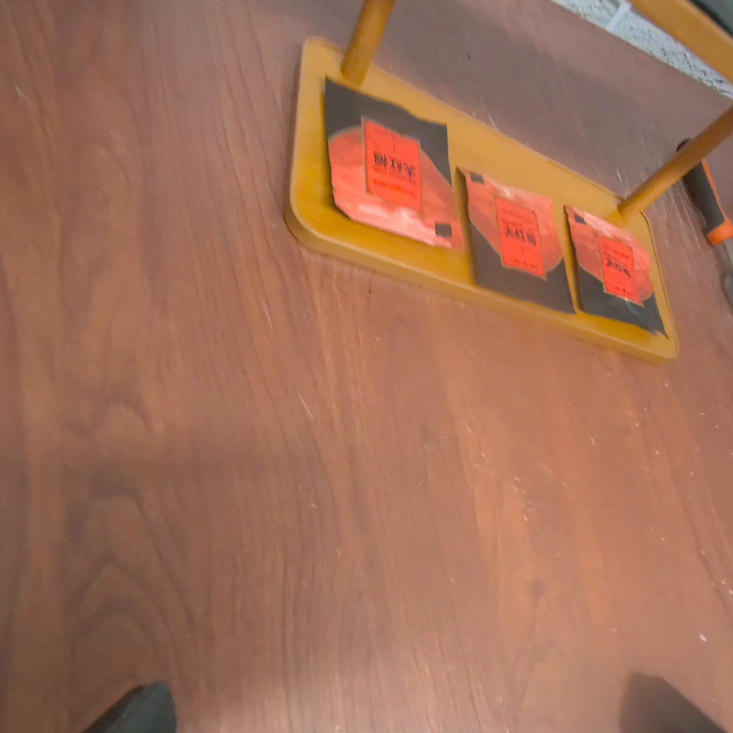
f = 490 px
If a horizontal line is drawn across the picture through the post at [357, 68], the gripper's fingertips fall below it.
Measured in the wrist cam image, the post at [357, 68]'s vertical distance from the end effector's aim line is 13.4 cm up.
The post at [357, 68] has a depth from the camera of 28.7 cm.
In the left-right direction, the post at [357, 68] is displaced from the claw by 2.6 cm to the left.
